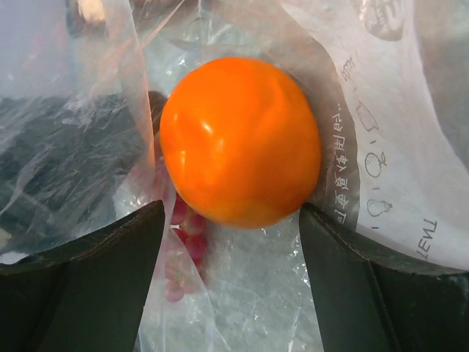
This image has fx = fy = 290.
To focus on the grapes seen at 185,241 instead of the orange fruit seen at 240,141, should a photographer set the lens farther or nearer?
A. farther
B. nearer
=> A. farther
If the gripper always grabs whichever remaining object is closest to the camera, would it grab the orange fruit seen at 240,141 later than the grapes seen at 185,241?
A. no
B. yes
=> A. no
